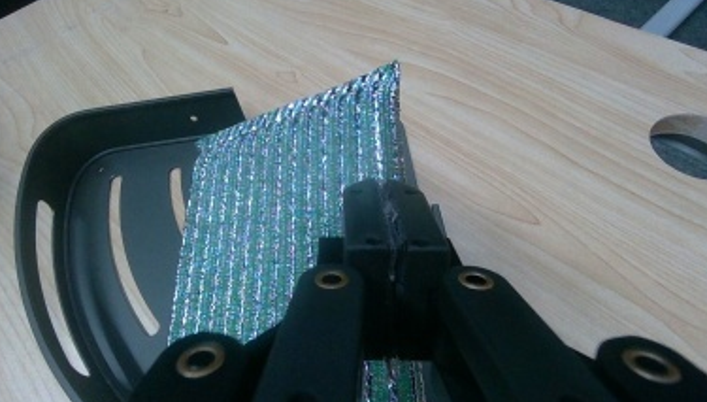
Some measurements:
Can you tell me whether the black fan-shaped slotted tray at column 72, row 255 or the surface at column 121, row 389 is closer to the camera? It looks like the surface at column 121, row 389 is nearer.
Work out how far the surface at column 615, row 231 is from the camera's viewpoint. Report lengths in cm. Looks like 22.0 centimeters.
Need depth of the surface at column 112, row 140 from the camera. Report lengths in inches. I'd say 10.6 inches.
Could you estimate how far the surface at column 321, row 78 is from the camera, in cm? Approximately 30.4 centimeters.
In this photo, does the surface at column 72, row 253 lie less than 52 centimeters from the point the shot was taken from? Yes.
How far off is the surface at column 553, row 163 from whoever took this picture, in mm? Looks like 246 millimeters.
